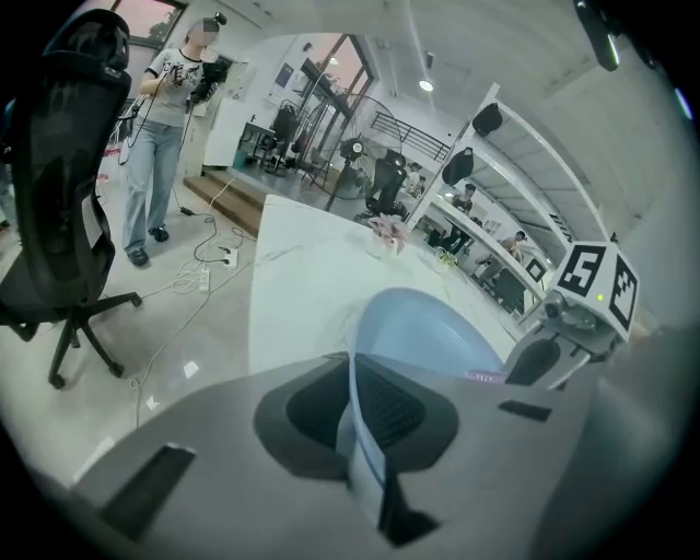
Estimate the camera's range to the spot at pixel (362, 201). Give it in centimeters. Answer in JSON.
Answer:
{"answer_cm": 265.7}
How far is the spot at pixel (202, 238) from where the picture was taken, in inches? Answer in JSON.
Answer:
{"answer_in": 42.8}
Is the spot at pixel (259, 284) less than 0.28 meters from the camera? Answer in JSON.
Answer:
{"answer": true}
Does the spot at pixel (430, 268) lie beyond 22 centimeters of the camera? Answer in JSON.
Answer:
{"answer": true}
